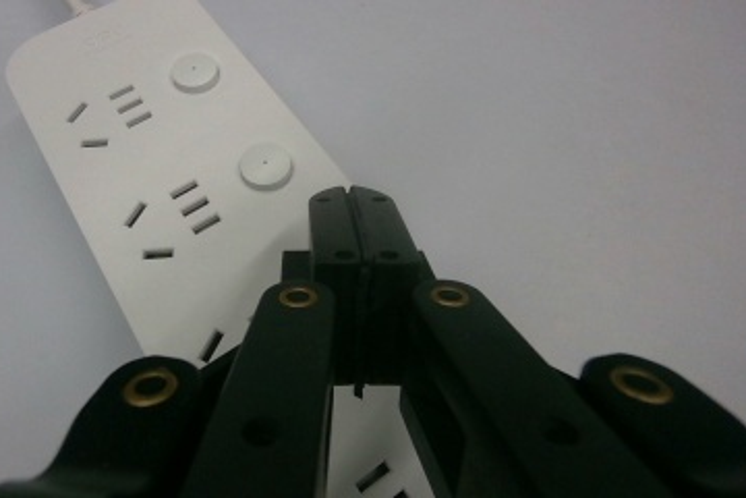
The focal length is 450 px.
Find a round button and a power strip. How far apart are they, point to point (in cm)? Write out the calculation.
Round button: at (266, 160), depth ≈ 12.2 cm
Power strip: at (189, 164), depth ≈ 12.4 cm
Offset across the image ≈ 2.2 cm
Depth offset = 12.4 − 12.2 = 0.2 cm
Total distance = √(offset across the image² + depth offset²) = √(2.2² + 0.2²) = 2.2 cm
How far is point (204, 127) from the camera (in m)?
0.130
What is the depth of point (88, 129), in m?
0.130
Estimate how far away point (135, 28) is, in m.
0.147
